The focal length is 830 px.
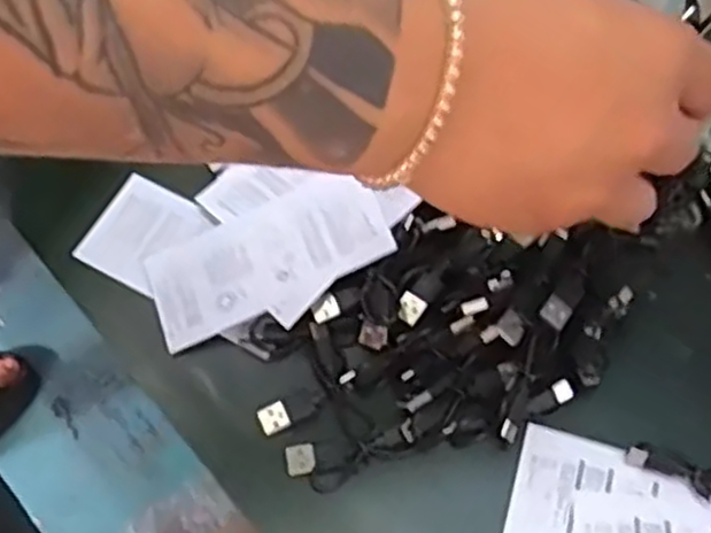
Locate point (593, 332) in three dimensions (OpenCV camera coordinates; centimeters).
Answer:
(10.7, 3.0, 37.3)

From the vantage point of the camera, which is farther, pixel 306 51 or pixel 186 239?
pixel 186 239

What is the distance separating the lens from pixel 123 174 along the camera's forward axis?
0.443m

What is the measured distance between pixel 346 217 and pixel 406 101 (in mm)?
179

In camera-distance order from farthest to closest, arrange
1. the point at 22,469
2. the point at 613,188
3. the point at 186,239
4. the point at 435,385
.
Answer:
the point at 22,469
the point at 186,239
the point at 435,385
the point at 613,188

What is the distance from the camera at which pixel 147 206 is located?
1.444 feet

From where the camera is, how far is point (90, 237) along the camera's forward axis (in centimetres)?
43.5

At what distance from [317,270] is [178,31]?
8.83 inches

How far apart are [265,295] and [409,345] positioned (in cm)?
7.2

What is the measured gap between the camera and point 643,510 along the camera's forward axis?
0.357 m

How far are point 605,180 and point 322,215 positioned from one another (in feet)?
0.574

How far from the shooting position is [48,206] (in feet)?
1.444

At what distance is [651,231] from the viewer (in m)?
0.412

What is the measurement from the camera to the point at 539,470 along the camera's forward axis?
1.207ft

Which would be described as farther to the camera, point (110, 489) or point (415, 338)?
point (110, 489)

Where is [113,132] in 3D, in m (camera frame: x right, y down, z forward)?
(-0.054, -0.030, 0.185)

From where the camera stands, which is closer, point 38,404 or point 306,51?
point 306,51

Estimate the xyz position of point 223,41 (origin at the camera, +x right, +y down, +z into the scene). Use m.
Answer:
(-0.030, -0.050, 0.186)

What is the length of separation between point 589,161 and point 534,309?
0.442 ft

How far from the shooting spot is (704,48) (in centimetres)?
26.3

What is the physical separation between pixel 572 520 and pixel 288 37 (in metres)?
0.254

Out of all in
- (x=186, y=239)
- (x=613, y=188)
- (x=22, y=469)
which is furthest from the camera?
(x=22, y=469)

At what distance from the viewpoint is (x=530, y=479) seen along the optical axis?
1.201ft
